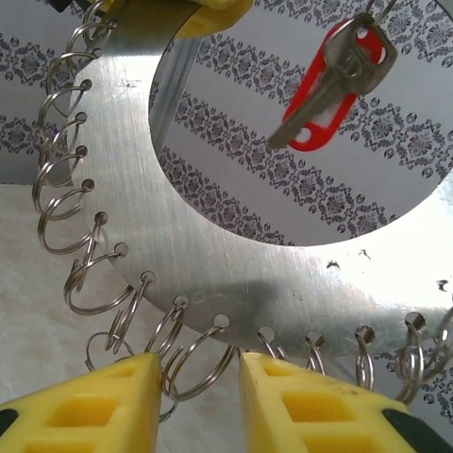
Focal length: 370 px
Scanning the gripper right-to-left across the camera view, does it line up with the red tag @ (322, 134) after or before crossing where it is now?
Options: after | before
before
Pushing it toward the image centre, which direction does the silver key @ (351, 75) go: left or right?
Options: left | right
left
If I poke the silver key @ (351, 75) on its right side, will it slide toward the centre of the photo?
Options: yes | no
yes
In the camera's view, which way, left or right, should the red tag @ (322, 134) be pushed to move it toward the gripper?
Options: left | right
left
